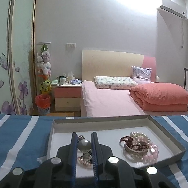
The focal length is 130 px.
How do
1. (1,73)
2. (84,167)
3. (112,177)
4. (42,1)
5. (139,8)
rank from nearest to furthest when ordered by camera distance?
(112,177), (84,167), (1,73), (42,1), (139,8)

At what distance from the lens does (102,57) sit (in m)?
2.181

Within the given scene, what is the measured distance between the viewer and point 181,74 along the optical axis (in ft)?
8.313

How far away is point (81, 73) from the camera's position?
2.281 meters

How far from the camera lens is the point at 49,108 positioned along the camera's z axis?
2114 millimetres

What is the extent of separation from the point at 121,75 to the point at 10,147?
2.209 m

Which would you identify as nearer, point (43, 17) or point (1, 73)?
point (1, 73)

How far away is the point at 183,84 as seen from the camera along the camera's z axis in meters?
2.612

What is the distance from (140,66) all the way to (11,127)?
92.53 inches

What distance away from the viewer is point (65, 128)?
1.170 feet

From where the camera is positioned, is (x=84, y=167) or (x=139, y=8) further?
(x=139, y=8)

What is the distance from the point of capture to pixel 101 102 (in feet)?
4.634

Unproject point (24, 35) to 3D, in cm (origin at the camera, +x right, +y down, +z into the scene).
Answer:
(-104.2, -94.1, 160.0)

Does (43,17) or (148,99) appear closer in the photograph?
(148,99)

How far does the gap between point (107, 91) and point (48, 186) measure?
1716 millimetres

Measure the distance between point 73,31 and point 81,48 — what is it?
349 mm

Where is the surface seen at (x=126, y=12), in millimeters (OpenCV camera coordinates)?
(659, -1609, 2035)

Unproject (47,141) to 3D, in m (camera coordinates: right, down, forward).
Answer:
(-0.125, 0.127, 0.305)

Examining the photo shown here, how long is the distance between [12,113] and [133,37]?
2394 mm

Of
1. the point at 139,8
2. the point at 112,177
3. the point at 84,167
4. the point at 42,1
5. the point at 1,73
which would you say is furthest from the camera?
the point at 139,8

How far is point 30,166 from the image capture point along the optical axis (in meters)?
0.214

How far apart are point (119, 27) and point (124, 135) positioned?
227.7 cm

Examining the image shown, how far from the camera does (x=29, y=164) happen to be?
8.64 inches
